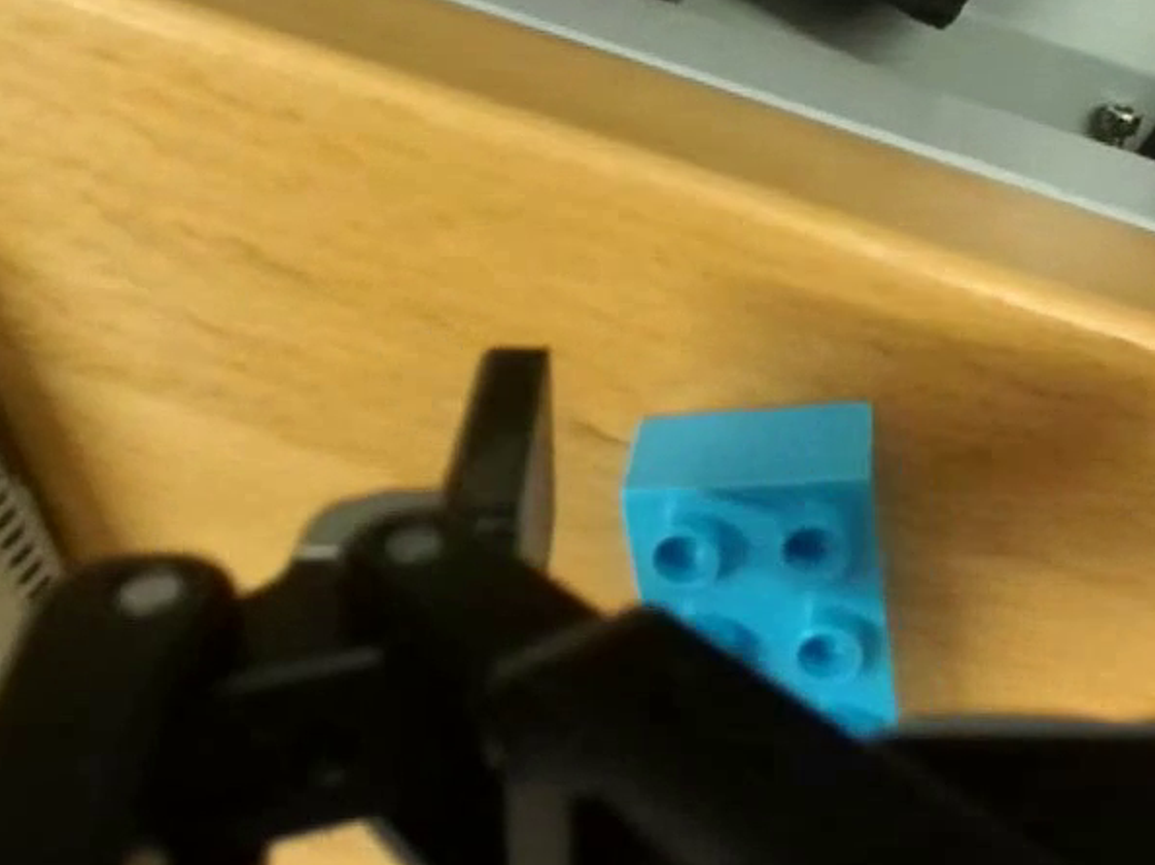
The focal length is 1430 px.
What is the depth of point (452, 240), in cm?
18.4
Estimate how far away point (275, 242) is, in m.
0.187
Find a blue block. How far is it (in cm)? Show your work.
Position in the image: (745, 492)
Endpoints: (639, 586), (881, 566)
Span in the image = √((881 - 639)² + (586 - 566)²) = 243 px
True span ≈ 3.0 cm
Depth = focal length × true span / span in the image = 1430 × 3.0 / 243 = 17.7 cm
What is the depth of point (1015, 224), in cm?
19.5
